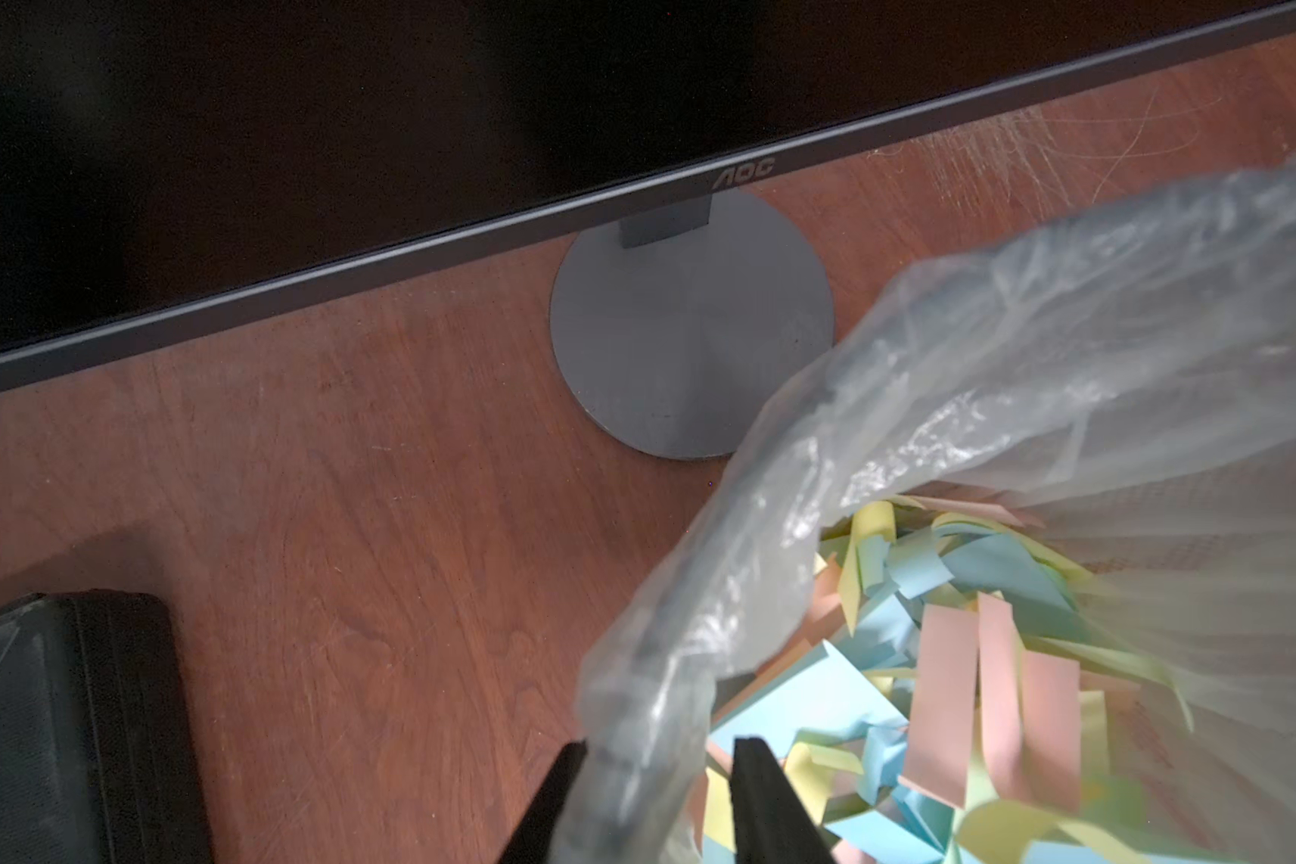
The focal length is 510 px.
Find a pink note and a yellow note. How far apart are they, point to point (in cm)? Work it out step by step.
Pink note: at (940, 732), depth ≈ 16.6 cm
Yellow note: at (995, 824), depth ≈ 16.7 cm
Gap across the image ≈ 3.4 cm
Depth gap = 16.7 − 16.6 = 0.1 cm
Distance = √(gap across the image² + depth gap²) = √(3.4² + 0.1²) = 3.4 cm
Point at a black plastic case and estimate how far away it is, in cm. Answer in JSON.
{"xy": [77, 786], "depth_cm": 24.1}
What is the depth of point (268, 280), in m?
0.158
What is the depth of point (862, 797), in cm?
17.5
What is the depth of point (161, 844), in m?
0.261
